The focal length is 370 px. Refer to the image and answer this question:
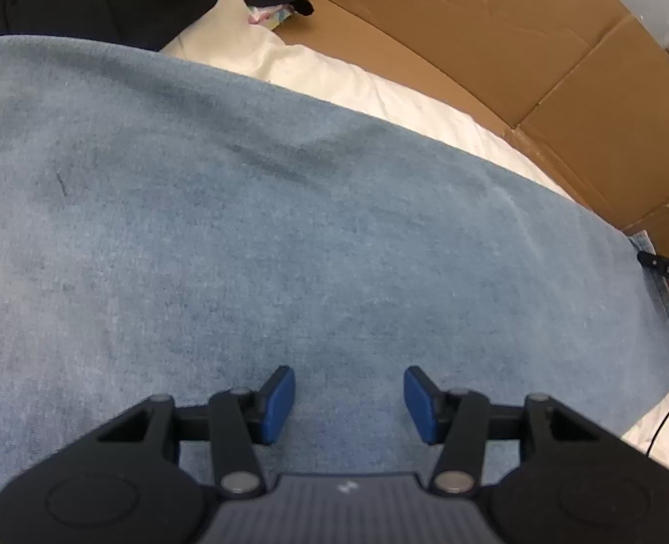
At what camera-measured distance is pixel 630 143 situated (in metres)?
0.320

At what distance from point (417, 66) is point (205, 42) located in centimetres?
28.7

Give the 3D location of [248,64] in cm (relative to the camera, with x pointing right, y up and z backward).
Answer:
(-6.4, 15.1, -23.0)

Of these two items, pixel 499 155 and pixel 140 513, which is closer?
pixel 140 513

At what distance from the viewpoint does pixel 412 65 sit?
0.397 metres

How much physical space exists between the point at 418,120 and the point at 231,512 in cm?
31.7

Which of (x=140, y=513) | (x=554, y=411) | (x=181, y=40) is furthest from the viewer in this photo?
(x=181, y=40)

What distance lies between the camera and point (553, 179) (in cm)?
41.7

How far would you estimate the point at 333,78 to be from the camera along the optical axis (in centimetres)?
26.4

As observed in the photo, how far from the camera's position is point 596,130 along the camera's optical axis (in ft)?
1.138

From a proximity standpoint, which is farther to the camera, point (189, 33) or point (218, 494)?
point (189, 33)

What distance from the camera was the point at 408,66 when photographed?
1.290 ft

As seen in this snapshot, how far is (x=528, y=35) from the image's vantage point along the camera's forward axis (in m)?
0.334

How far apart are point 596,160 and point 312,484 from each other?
0.500 m

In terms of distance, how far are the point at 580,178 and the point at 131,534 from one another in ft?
1.765

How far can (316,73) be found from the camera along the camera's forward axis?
0.257 m

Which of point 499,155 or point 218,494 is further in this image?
point 499,155

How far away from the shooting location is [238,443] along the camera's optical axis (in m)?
0.071

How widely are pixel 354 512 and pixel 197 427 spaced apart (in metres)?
0.053

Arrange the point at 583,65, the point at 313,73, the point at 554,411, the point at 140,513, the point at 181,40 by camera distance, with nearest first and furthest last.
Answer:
the point at 140,513
the point at 554,411
the point at 181,40
the point at 313,73
the point at 583,65

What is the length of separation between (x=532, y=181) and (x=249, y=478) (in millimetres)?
369

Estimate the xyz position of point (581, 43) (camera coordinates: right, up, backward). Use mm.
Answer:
(288, 278, -294)

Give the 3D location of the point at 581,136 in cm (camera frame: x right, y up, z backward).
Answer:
(31.5, 17.9, -36.7)
